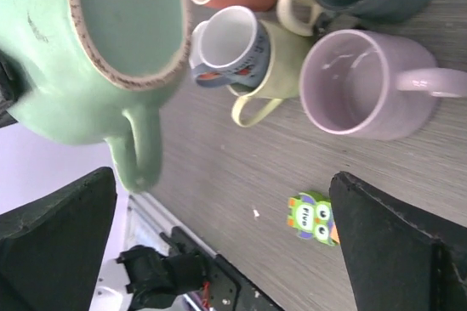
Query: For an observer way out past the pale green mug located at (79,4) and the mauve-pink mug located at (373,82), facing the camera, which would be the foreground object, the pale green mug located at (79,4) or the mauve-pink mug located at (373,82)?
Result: the mauve-pink mug
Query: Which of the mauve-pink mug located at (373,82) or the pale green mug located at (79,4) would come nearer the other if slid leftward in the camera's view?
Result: the mauve-pink mug
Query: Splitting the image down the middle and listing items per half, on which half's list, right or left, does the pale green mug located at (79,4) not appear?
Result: right
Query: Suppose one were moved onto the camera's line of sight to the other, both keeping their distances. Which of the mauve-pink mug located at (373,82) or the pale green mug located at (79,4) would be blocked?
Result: the mauve-pink mug
